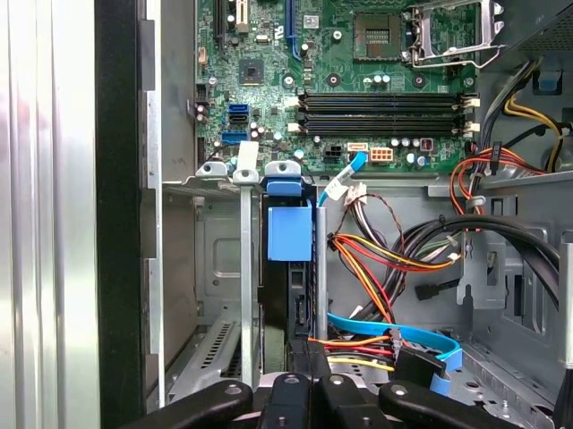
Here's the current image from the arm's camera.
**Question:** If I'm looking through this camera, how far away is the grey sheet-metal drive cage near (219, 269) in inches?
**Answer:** 12.8

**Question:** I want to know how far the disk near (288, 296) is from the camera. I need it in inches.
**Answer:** 7.0

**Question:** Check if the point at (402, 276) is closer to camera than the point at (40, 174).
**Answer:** no

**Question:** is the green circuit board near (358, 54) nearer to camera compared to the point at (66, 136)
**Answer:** no

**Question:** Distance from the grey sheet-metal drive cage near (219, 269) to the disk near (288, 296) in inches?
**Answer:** 6.4

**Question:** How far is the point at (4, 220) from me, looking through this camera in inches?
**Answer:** 6.1

